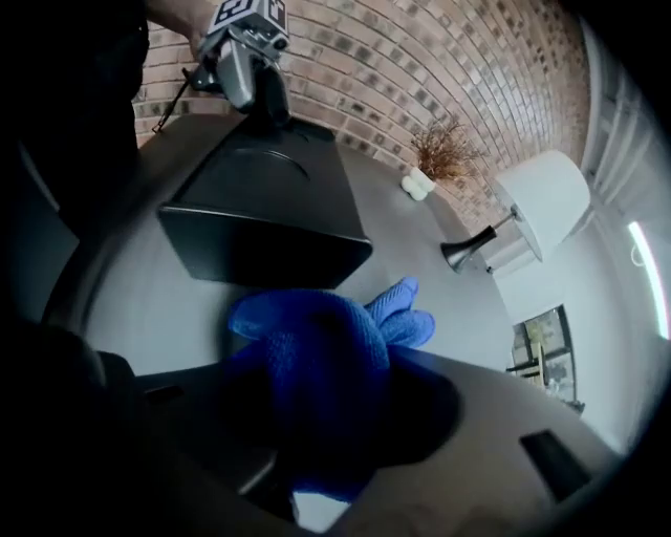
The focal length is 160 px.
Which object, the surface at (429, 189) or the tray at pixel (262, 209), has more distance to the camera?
The surface at (429, 189) is more distant.
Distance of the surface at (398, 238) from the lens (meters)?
Roughly 0.299 m.
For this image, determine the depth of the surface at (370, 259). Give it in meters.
That's 0.232 m.
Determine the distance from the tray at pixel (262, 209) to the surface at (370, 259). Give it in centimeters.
approx 17.3 cm
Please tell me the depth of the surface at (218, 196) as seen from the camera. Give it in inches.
3.2 in from the camera.
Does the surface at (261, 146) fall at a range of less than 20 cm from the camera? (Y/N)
Y.
